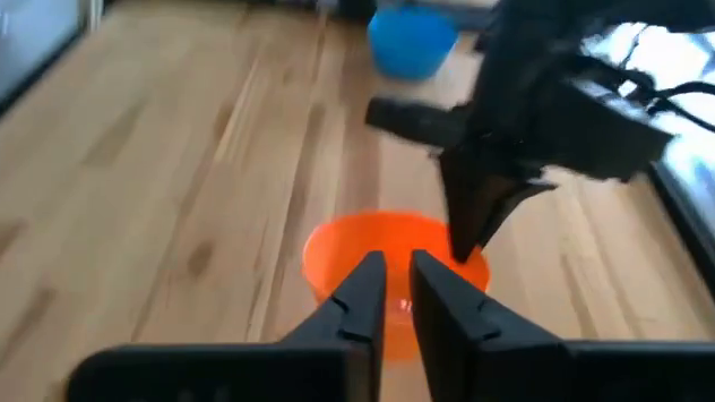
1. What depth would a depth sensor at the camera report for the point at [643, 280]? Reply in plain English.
34.1cm.
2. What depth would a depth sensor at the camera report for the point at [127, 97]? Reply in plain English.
43.2cm.
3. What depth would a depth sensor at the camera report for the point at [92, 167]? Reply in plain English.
36.6cm.
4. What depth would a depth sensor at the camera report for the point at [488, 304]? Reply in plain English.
7.2cm.
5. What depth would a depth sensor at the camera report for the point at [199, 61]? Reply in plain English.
48.9cm.
